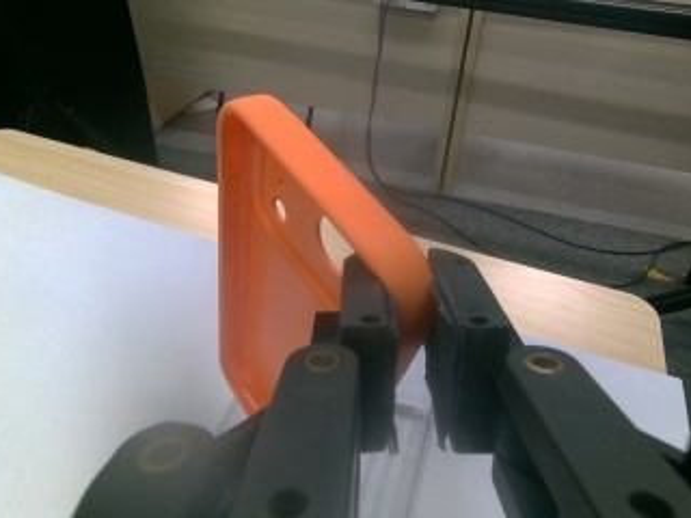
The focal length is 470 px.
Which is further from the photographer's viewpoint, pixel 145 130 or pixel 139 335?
pixel 145 130

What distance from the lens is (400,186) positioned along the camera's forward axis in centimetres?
171.2

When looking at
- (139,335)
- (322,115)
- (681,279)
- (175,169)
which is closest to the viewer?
(139,335)

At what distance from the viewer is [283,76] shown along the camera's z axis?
1.509m

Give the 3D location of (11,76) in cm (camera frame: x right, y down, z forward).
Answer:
(-96.6, -53.0, 138.4)

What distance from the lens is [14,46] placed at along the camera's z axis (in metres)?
1.325

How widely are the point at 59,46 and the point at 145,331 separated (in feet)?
4.312

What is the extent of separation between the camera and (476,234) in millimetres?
1526

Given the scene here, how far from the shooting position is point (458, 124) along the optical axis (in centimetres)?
143.7

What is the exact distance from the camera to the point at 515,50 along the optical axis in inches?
48.96

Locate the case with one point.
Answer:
[277,268]

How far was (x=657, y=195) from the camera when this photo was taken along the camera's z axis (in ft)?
5.430

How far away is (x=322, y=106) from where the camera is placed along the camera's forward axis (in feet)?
5.019

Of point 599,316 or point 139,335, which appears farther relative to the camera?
point 599,316

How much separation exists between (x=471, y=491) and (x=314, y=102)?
4.681 ft

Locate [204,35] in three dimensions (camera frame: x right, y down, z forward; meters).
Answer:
(-0.452, -0.716, 1.512)

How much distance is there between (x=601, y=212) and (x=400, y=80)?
0.834 meters

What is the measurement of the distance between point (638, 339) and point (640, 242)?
1339mm
